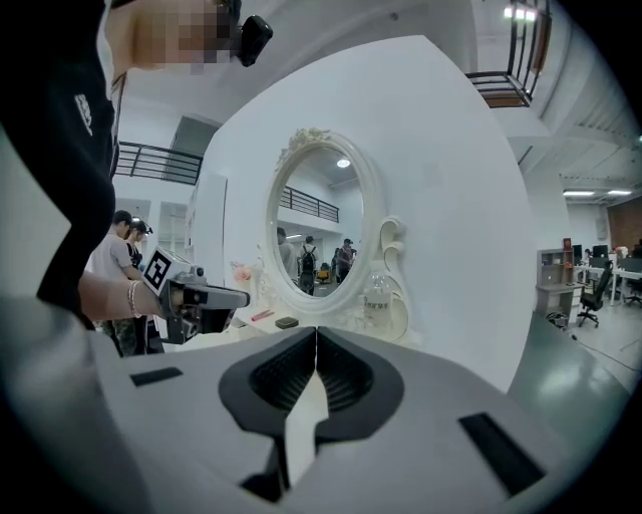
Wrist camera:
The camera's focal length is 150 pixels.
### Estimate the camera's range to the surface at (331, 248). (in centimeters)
Depth: 50.3 centimeters.

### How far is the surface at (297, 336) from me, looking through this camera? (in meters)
Close to 0.089 meters.

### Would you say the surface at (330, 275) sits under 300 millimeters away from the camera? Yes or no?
no

